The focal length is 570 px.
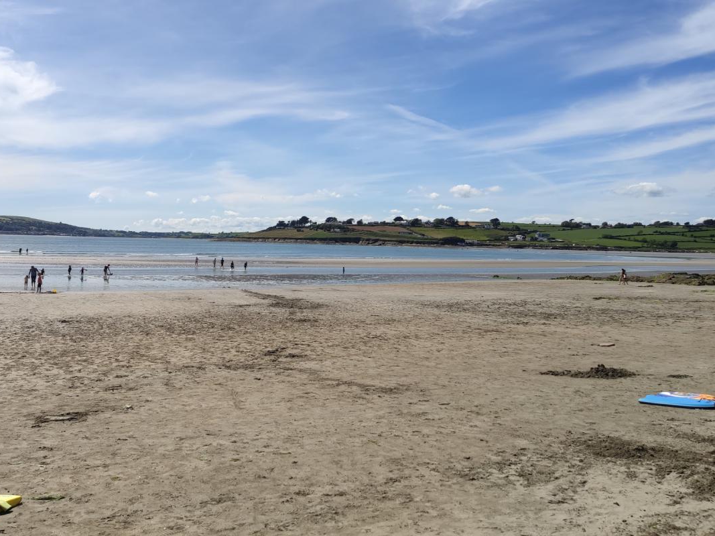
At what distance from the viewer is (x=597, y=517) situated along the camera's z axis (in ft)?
23.0

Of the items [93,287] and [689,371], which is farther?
[93,287]

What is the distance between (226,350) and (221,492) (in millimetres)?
10386

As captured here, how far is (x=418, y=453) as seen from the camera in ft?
29.8

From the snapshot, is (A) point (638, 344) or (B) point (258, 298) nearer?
(A) point (638, 344)

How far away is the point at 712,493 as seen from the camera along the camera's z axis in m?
7.74

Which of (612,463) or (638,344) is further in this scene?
(638,344)

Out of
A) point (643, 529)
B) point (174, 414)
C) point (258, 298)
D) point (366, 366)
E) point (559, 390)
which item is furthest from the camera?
point (258, 298)

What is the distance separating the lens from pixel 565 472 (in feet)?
27.7

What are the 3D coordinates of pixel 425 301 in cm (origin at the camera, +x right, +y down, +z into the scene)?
(405, 198, 3378)

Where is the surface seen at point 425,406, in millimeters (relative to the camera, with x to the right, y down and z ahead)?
(1414, 2876, 11793)

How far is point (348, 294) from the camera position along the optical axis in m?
37.8

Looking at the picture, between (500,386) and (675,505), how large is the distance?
6118 millimetres

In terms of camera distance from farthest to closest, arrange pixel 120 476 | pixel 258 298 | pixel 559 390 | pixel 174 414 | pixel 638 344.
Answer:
pixel 258 298
pixel 638 344
pixel 559 390
pixel 174 414
pixel 120 476

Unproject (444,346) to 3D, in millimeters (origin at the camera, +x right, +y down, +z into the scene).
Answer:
(2886, 2599, 18885)

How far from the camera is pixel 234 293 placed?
37.4 meters

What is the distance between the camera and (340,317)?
84.7 ft

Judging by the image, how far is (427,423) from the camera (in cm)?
1065

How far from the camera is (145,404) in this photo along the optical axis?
38.2 feet

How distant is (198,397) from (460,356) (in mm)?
8126

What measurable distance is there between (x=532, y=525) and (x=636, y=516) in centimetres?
135

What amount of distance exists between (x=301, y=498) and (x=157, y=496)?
6.21ft

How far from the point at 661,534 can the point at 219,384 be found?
31.6 ft
